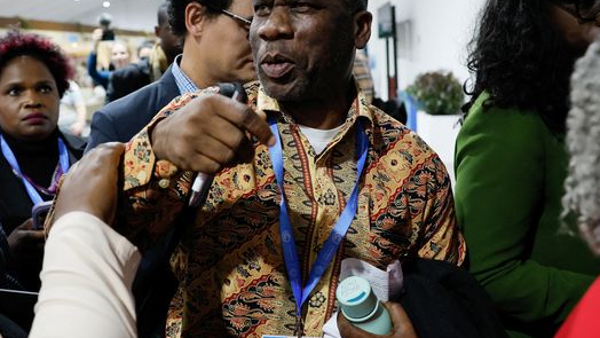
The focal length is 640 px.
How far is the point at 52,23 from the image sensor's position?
516 inches

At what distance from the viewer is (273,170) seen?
4.61 ft

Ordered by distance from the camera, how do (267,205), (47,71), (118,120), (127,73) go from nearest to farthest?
(267,205)
(118,120)
(47,71)
(127,73)

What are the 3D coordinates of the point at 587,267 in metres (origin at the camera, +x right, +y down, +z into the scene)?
(0.66, 0.23, 1.51)

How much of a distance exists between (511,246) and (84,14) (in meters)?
29.2

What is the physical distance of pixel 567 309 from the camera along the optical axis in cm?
141

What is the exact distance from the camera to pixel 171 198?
1.25m

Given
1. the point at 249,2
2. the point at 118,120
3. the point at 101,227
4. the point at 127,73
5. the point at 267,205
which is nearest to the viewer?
the point at 101,227

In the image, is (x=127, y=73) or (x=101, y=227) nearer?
(x=101, y=227)

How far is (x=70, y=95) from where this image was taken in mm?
4837

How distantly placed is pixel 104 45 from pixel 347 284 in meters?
6.39

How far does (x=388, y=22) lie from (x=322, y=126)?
1085 centimetres

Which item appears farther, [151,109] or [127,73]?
[127,73]

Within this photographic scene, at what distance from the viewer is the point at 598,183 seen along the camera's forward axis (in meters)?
0.74

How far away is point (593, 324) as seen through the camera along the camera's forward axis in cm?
77

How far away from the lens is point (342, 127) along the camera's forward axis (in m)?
1.46

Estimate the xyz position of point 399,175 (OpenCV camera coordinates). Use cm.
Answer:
(22, 2, 145)

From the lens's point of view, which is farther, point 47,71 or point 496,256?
point 47,71

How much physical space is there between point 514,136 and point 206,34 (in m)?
1.31

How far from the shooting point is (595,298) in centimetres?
80

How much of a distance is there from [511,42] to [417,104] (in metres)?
5.45

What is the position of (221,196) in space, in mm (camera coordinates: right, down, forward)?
(-169, 59, 1364)

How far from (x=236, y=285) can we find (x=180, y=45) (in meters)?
1.92
